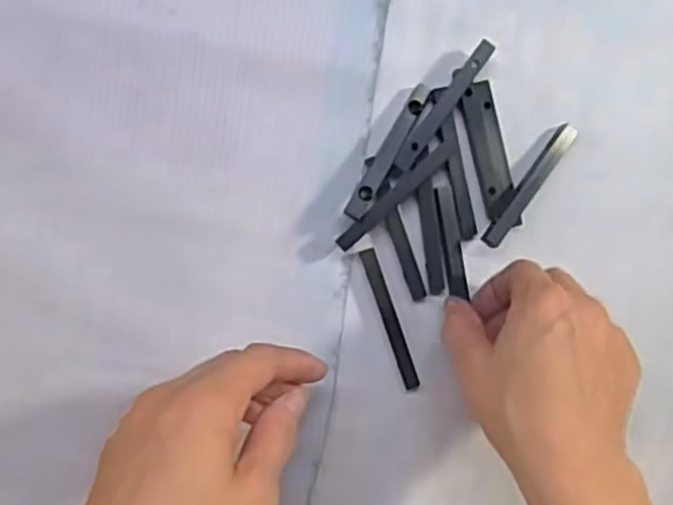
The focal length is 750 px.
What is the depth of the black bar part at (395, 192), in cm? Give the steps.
Endpoints: (339, 247), (451, 145)
Real span ~ 7.7 cm
Apparent span = sqrt((451 - 339)**2 + (247 - 145)**2) = 151 px
Distance from the camera = focal length * real span / apparent span = 750 * 7.7 / 151 = 38.2 cm
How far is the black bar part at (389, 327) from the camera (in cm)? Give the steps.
Endpoints: (365, 249), (414, 390)
Real span ~ 7.8 cm
Apparent span = sqrt((414 - 365)**2 + (390 - 249)**2) = 149 px
Distance from the camera = focal length * real span / apparent span = 750 * 7.8 / 149 = 39.3 cm
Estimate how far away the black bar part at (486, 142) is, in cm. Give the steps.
Endpoints: (471, 85), (501, 214)
Real span ~ 6.8 cm
Apparent span = sqrt((501 - 471)**2 + (214 - 85)**2) = 132 px
Distance from the camera = focal length * real span / apparent span = 750 * 6.8 / 132 = 38.6 cm
